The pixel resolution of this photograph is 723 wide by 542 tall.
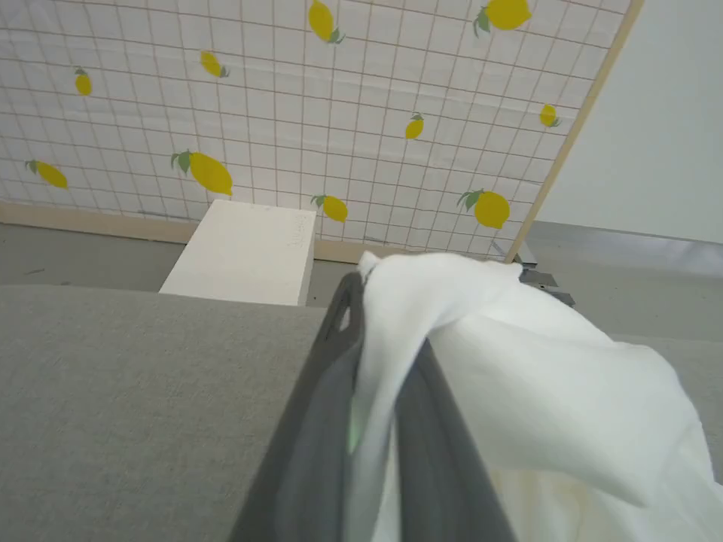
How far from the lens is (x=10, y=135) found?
26.68 inches

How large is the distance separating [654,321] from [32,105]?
1.46 metres

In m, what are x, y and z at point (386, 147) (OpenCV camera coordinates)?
(0.048, -0.240, 0.705)

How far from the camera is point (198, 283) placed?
0.62 m

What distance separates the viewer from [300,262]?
2.248 feet

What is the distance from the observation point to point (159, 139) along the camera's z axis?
69.2cm

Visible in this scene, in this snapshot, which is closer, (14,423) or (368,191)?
(14,423)

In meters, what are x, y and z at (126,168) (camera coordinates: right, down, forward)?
(-0.483, -0.211, 0.733)

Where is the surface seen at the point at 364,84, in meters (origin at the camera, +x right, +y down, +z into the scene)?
(0.005, -0.325, 0.628)

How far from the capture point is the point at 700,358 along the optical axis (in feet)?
1.16

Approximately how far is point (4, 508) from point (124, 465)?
60 millimetres

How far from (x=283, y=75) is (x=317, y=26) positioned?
96 mm

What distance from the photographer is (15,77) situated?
23.88 inches

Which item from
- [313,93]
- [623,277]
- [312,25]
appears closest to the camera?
[312,25]

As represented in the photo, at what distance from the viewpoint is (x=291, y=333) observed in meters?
0.30

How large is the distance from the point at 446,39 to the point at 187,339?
589mm

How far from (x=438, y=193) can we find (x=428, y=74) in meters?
0.24

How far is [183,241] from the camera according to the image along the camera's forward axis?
86.6 cm

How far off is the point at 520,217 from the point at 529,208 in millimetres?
29

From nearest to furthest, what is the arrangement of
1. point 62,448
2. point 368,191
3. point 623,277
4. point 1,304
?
point 62,448 < point 1,304 < point 368,191 < point 623,277

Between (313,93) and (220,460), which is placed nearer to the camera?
(220,460)

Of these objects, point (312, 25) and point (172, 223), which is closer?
point (312, 25)

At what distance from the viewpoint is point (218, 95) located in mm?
638
